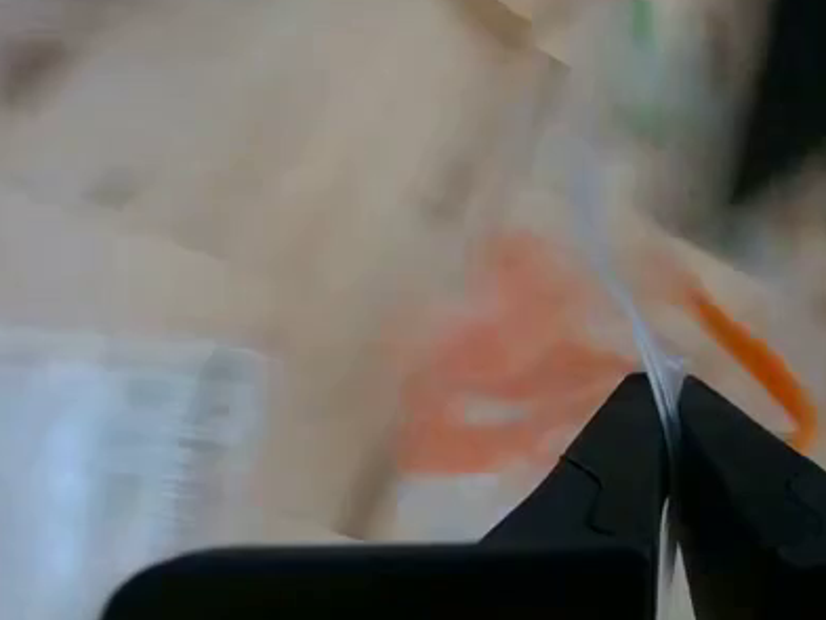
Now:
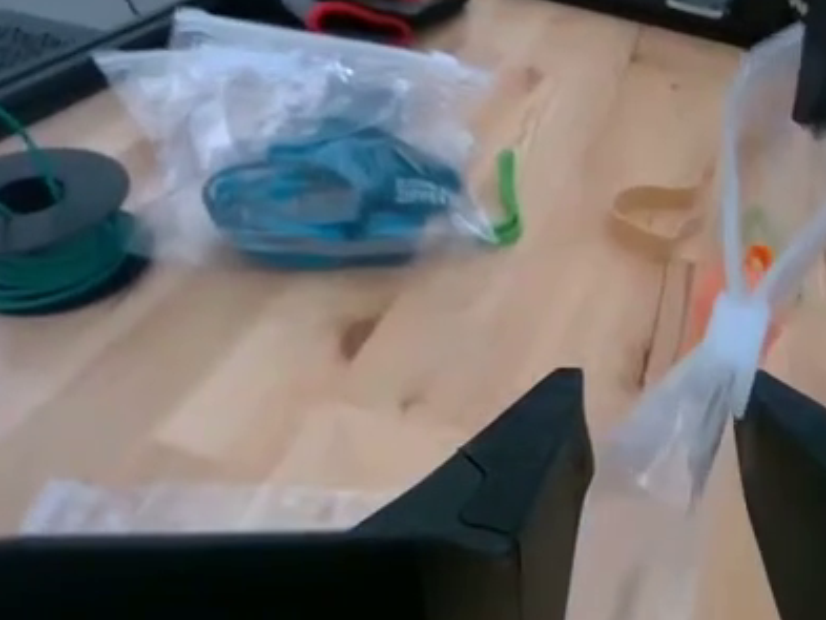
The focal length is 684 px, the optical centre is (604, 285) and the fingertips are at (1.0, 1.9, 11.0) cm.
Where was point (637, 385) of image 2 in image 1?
[449, 214]
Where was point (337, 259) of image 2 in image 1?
out of view
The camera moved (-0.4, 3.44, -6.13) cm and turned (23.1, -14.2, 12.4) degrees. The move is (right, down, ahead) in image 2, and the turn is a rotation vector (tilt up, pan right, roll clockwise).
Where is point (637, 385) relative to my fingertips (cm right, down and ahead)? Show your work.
In image 1: (449, 214)
Lens distortion: small
Corrected for the turn = (449, 214) rotated by (-23.1, 14.2, -12.4) degrees = (638, 512)
Parallax in y = 512 - 385 = 127 px
Pixels from centre = 512 - 285 = 227 px
Depth = (focal length * move down - pixels from centre * move ahead) / parallax = (684 * 3.44 - 227 * (-6.13)) / 127 = (2352.96 - (-1391.51)) / 127 = 3744.47 / 127 = 29.5 cm
Right of the camera = (x - centre x) * depth / focal length = (637 - 604) * 29.5 / 684 = 1.4 cm
Down from the camera = (y - centre y) * depth / focal length = (385 - 285) * 29.5 / 684 = 4.3 cm
Offset = (right, down, depth) - fingertips = (1.4, 4.3, 29.5) - (1.0, 1.9, 11.0) = (0.4, 2.4, 18.5) cm
Is that point where the fingertips would close? no
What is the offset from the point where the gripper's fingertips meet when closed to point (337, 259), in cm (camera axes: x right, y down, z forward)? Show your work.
In image 1: out of view, so can't triangulate
Estimated depth: about 31.1 cm
Right of the camera = (x - centre x) * depth / focal length = (337 - 604) * 31.1 / 684 = -12.1 cm
Down from the camera = (y - centre y) * depth / focal length = (259 - 285) * 31.1 / 684 = -1.2 cm
Offset = (right, down, depth) - fingertips = (-12.1, -1.2, 31.1) - (1.0, 1.9, 11.0) = (-13.1, -3.1, 20.1) cm
Is that point where the fingertips would close? no
